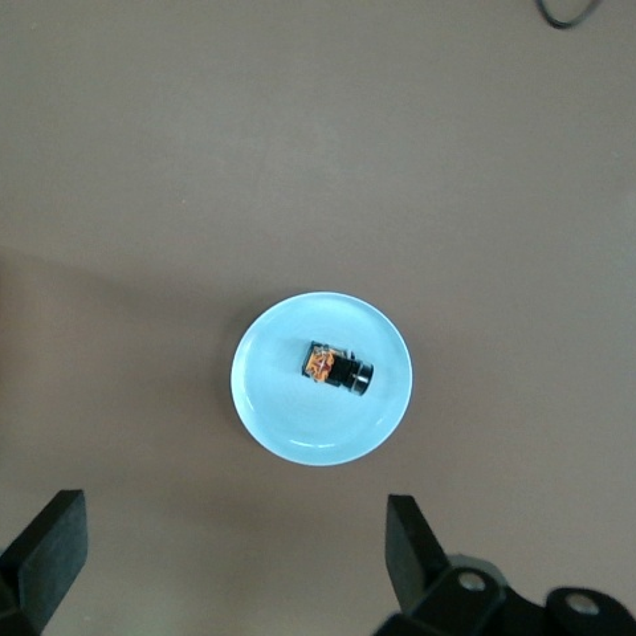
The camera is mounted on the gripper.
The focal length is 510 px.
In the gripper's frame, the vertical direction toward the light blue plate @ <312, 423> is down.
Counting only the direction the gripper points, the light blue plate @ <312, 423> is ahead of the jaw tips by 36.8 centimeters.
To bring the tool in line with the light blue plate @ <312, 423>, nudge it right.
